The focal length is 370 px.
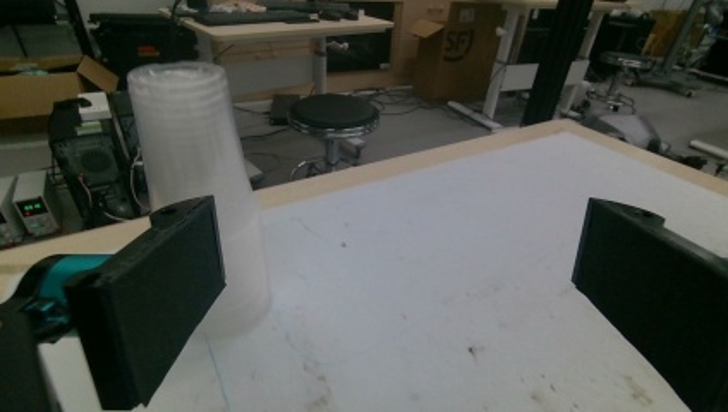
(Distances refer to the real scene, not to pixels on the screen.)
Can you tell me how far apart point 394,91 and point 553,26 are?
1689 mm

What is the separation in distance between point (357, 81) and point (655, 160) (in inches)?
94.74

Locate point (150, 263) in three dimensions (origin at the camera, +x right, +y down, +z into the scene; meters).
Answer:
(-0.038, 0.010, 0.065)

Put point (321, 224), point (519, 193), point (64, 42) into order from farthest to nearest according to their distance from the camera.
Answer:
point (64, 42)
point (519, 193)
point (321, 224)

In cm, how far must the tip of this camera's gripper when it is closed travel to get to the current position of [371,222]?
29.7

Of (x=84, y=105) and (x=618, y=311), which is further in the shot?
(x=84, y=105)

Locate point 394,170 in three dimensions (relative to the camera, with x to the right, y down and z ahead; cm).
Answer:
(4.4, -5.2, 55.4)

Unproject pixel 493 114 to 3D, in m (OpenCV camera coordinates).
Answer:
(0.900, -0.638, 2.586)

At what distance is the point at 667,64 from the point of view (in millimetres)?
3650

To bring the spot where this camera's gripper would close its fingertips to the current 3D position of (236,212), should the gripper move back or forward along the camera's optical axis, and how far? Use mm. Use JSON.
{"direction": "forward", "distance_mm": 122}

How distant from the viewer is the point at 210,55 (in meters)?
1.596

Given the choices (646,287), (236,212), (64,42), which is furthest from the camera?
(64,42)

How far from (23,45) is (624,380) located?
2.944 meters

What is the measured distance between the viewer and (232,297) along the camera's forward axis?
26.0 centimetres

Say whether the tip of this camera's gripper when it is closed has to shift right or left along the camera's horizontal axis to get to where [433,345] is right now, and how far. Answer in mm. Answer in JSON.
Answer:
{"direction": "right", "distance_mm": 44}

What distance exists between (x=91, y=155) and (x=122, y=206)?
8.47 inches

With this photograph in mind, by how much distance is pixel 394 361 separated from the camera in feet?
0.893

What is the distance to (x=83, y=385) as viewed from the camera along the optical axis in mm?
243

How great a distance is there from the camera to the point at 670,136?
7.964 ft

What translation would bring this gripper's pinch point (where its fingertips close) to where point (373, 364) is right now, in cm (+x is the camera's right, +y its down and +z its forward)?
(-0.3, 10.7, 15.5)

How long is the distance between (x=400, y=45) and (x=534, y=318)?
2820 mm

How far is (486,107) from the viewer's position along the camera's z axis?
237.5 cm

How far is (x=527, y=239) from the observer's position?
40.3 centimetres

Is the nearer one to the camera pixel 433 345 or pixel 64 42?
pixel 433 345

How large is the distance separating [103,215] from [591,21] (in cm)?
299.2

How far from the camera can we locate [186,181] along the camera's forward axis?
0.206 m

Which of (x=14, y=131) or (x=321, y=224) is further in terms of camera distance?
(x=14, y=131)
